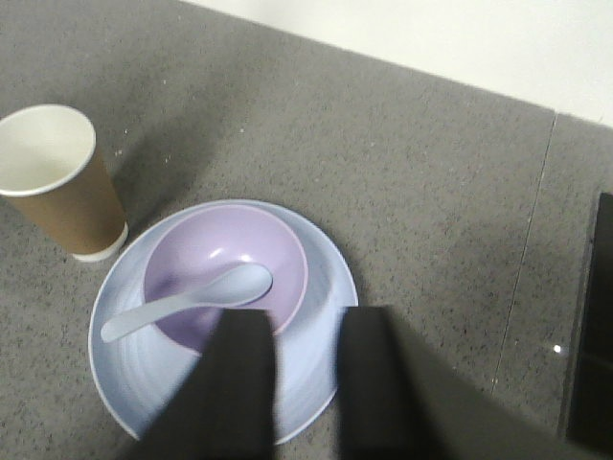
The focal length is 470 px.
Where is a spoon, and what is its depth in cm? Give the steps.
Pixel: (239, 287)
Edge pixels: (103, 340), (270, 273)
Span in the image = sqrt((270 - 103)^2 + (340 - 273)^2) = 180 px
Physical span: about 14.8 cm
Distance = focal length * physical span / span in the image = 470 * 14.8 / 180 = 38.6 cm
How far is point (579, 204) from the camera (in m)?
0.501
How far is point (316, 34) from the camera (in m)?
0.639
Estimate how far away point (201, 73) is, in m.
0.605
